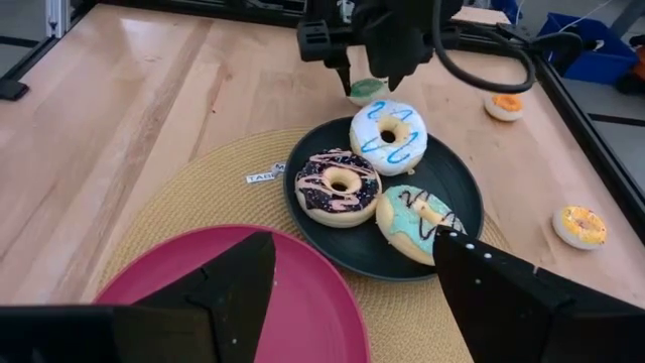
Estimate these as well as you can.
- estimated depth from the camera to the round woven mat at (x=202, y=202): 31.3 cm
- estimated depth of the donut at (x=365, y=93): 43.1 cm
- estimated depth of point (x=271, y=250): 9.7 cm
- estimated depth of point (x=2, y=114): 35.2 cm
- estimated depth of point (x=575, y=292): 6.3 cm
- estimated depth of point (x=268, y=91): 43.0 cm
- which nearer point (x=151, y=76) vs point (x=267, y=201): point (x=267, y=201)
